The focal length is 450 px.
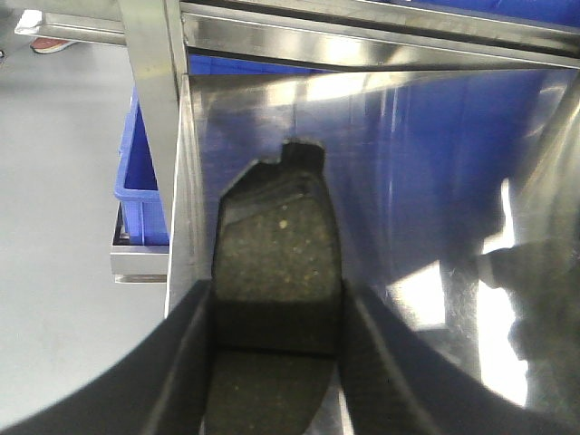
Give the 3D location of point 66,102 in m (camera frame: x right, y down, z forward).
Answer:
(-0.996, -0.440, 2.110)

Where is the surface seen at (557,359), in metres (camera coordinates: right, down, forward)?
(0.190, 0.111, 0.307)

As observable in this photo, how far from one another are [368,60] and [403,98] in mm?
75

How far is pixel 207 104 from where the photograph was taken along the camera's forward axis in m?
0.512

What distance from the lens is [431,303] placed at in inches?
13.12

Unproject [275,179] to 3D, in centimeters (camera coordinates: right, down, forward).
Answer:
(-0.1, -0.4, 11.3)

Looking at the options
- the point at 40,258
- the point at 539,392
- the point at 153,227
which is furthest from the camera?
the point at 40,258

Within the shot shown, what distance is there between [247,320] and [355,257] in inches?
10.34

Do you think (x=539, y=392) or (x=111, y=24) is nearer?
(x=539, y=392)

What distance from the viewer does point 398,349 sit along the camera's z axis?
0.269 ft

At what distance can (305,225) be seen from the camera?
0.109 meters

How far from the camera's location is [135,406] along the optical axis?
64 mm

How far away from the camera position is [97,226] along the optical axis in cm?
157.3

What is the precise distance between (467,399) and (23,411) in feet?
4.251

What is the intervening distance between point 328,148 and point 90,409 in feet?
1.366

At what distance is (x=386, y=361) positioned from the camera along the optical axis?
7.8 cm

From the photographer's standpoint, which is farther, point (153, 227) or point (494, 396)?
point (153, 227)

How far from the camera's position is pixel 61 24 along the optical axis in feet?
1.797

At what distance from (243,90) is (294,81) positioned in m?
0.067

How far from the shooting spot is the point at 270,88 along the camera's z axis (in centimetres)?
54.1

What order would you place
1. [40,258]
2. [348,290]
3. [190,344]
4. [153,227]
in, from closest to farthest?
[190,344] < [348,290] < [153,227] < [40,258]

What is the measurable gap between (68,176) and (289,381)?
183.8 cm

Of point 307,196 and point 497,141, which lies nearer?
point 307,196
